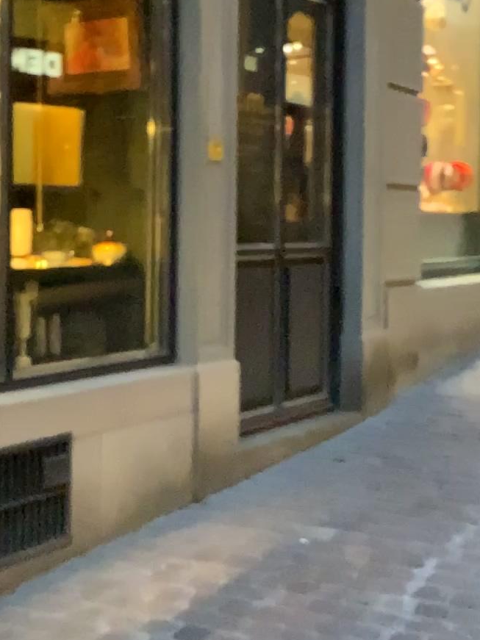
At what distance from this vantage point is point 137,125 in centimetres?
435

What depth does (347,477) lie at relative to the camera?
4457 mm

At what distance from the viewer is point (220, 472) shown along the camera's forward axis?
445 centimetres

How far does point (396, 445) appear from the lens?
4.84m

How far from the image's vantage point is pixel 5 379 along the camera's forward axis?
356 cm

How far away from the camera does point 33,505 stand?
3552 mm

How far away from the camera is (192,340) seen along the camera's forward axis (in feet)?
14.1

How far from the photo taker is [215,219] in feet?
14.0
